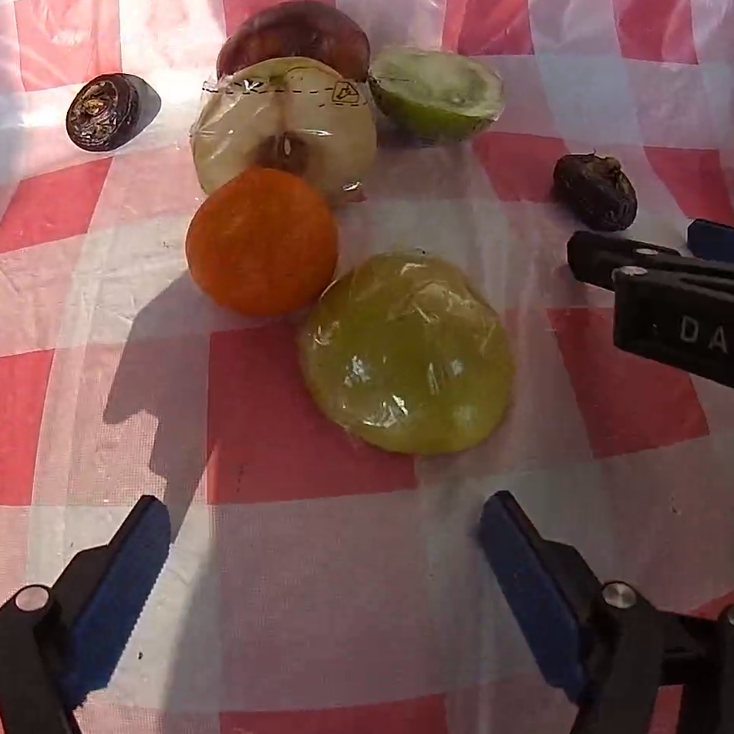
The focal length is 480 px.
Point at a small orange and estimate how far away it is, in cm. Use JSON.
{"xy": [262, 238], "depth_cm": 12.3}
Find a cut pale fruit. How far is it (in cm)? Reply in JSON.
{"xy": [442, 95], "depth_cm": 16.6}
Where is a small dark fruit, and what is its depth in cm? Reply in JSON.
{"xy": [104, 109], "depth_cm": 18.1}
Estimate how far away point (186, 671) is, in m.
0.10
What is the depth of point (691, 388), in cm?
13.8
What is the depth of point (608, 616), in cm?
6.4
